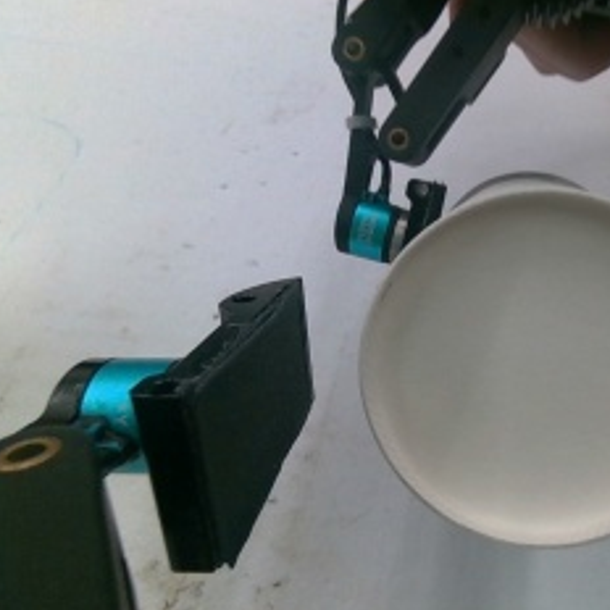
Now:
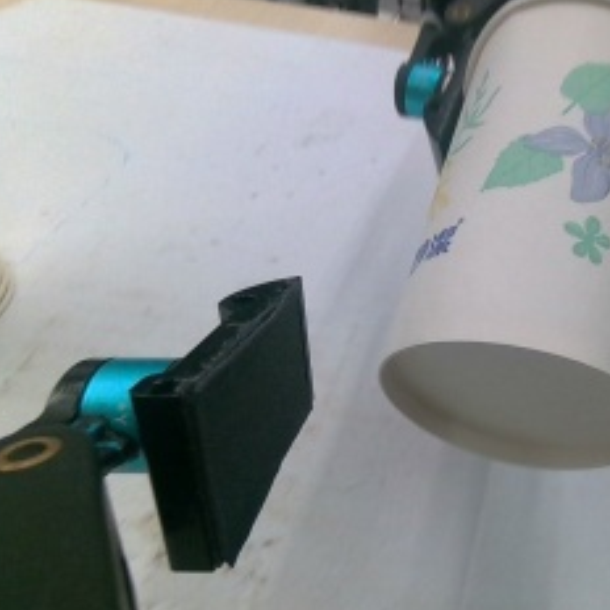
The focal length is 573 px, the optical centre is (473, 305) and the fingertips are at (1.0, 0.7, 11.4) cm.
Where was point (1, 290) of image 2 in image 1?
out of view
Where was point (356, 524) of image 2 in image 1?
[363, 557]
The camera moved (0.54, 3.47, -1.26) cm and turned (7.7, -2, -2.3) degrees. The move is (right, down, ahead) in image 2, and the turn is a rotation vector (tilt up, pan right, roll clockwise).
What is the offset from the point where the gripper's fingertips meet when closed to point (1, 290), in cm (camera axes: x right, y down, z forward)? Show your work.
In image 1: out of view, so can't triangulate
Depth ≈ 23.9 cm
Right of the camera ≈ -19.9 cm
Down from the camera ≈ -0.6 cm
Offset = (right, down, depth) − fingertips = (-19.9, -0.6, 23.9) − (1.0, 0.7, 11.4) = (-20.9, -1.3, 12.5) cm
Between the fingers? no
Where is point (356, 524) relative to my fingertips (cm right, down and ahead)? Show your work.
In image 1: (363, 557)
Lens distortion: small
With the camera's turn undone = (363, 557) rotated by (-7.7, 2, 2.3) degrees = (364, 648)
Disparity in y = 648 − 524 = 124 px
Pixels from centre = 648 − 305 = 343 px
Depth = (focal length × move down − pixels from centre × move ahead) / disparity = (573 × 3.47 − 343 × (-1.26)) / 124 = (1988.31 − (-432.18)) / 124 = 2420.49 / 124 = 19.5 cm
Right of the camera = (x − centre x) × depth / focal length = (356 − 473) × 19.5 / 573 = -4.0 cm
Down from the camera = (y − centre y) × depth / focal length = (524 − 305) × 19.5 / 573 = 7.5 cm
Offset = (right, down, depth) − fingertips = (-4.0, 7.5, 19.5) − (1.0, 0.7, 11.4) = (-5.0, 6.8, 8.1) cm
Between the fingers? no
